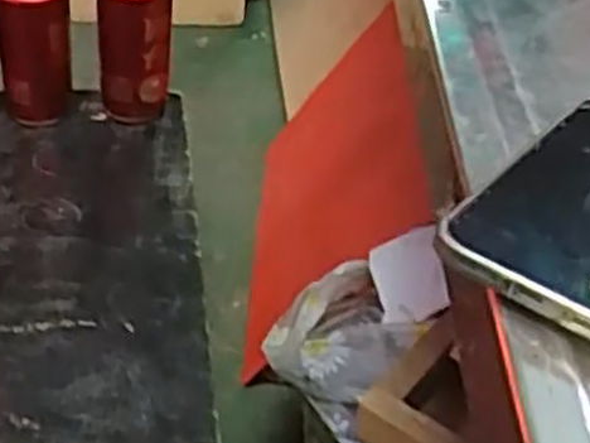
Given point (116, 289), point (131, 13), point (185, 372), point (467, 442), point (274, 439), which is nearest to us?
point (467, 442)

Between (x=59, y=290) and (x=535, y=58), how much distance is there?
471 mm

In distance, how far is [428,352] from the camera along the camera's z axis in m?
0.67

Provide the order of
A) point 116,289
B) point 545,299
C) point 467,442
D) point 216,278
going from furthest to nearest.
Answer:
1. point 216,278
2. point 116,289
3. point 467,442
4. point 545,299

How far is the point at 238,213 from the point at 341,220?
215 mm

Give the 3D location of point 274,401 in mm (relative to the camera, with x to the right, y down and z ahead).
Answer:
(-32, 220, 1158)

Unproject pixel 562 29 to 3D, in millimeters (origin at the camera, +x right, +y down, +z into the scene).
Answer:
(141, -106, 527)

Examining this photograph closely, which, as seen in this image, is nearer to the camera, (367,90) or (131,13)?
(131,13)

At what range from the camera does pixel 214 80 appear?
168.0 centimetres

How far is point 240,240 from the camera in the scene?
1345 mm

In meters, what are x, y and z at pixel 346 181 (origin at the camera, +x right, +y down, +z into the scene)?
(0.064, -0.057, 1.282)

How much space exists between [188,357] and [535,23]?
1.275ft

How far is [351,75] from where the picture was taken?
4.407 ft

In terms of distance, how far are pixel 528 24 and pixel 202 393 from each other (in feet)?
1.23

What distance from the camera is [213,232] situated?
138.3cm

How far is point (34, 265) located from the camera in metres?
0.83

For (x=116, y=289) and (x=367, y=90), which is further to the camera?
(x=367, y=90)

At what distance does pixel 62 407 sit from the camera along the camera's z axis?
70.1 cm

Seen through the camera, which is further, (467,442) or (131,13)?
(131,13)

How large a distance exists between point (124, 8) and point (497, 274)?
0.67 m

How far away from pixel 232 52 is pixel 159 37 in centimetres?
84.7

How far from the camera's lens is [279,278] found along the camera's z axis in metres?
1.32

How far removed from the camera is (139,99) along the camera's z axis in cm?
99.1
